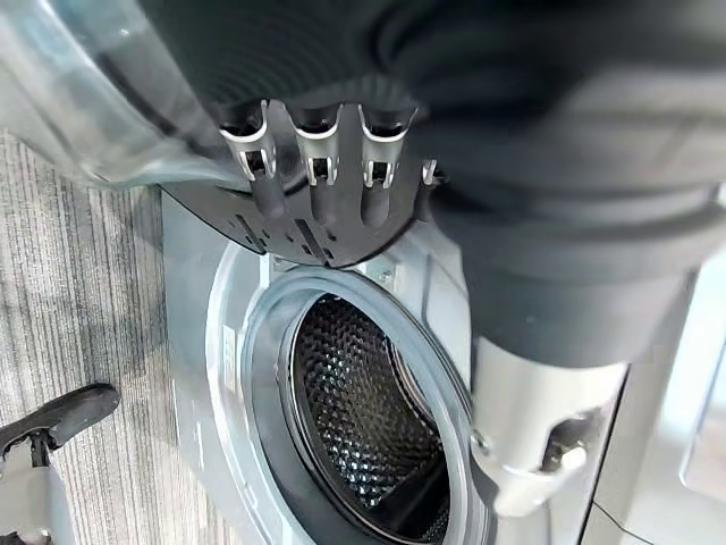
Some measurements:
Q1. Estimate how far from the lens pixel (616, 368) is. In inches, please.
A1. 3.1 in

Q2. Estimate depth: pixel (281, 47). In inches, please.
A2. 2.5 in

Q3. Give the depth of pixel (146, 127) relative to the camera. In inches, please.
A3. 8.2 in

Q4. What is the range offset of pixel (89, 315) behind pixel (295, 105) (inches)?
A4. 18.9 in

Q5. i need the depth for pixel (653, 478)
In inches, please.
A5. 7.5 in

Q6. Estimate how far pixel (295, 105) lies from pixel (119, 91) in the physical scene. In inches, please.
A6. 7.2 in

